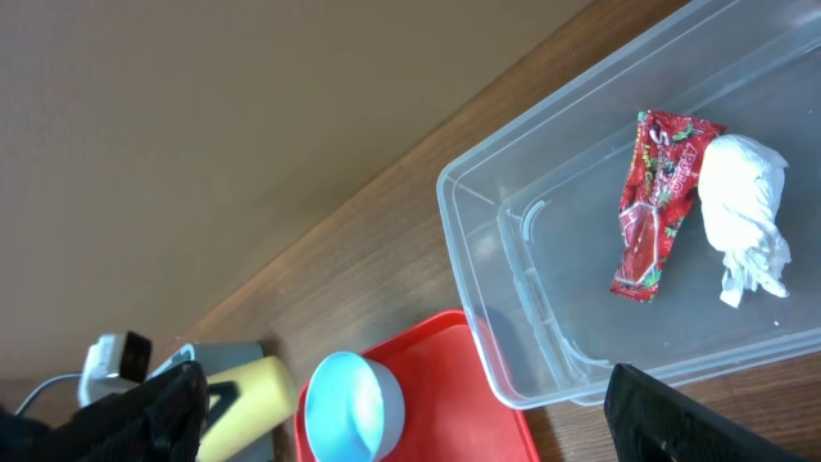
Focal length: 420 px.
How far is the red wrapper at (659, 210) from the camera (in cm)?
29.2
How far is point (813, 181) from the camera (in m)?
0.260
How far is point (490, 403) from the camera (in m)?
0.365
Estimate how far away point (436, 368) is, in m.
0.409
